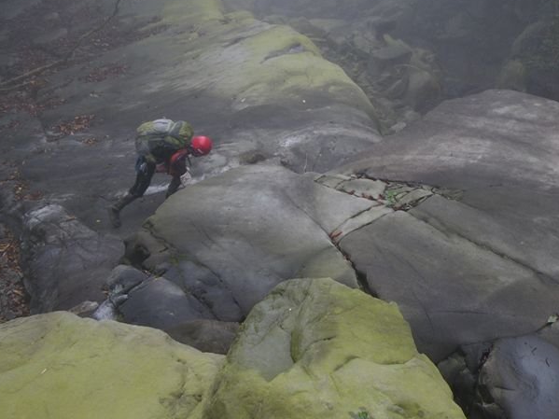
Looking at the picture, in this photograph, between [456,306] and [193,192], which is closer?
[456,306]

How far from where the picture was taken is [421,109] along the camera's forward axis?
16430 mm

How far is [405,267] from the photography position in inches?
239

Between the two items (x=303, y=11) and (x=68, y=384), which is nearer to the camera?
(x=68, y=384)

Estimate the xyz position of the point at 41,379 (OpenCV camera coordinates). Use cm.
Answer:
(-197, 142, 521)

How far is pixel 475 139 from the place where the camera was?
826cm

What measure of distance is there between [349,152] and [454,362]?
5560 millimetres

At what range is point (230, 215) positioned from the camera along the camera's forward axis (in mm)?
7405

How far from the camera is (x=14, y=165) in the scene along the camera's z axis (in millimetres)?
12754

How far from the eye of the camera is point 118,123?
1353 cm

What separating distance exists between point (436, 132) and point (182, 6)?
49.0ft

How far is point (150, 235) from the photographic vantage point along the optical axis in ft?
24.6

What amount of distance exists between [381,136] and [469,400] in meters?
6.92

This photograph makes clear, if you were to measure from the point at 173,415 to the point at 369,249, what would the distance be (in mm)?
2750

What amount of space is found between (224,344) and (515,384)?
2791mm

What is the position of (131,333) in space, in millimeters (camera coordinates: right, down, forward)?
(-1359, 1152, 5658)

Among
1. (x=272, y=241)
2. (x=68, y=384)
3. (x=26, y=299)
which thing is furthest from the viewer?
(x=26, y=299)

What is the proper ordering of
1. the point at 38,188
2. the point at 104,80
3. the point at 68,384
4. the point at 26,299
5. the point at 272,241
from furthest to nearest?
1. the point at 104,80
2. the point at 38,188
3. the point at 26,299
4. the point at 272,241
5. the point at 68,384

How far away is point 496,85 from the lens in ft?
62.1

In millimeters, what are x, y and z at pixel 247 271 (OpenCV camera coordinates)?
(-342, 699, 6696)

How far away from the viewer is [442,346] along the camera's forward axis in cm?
528

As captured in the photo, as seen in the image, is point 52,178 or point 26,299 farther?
point 52,178

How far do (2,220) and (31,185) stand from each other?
3.14 ft
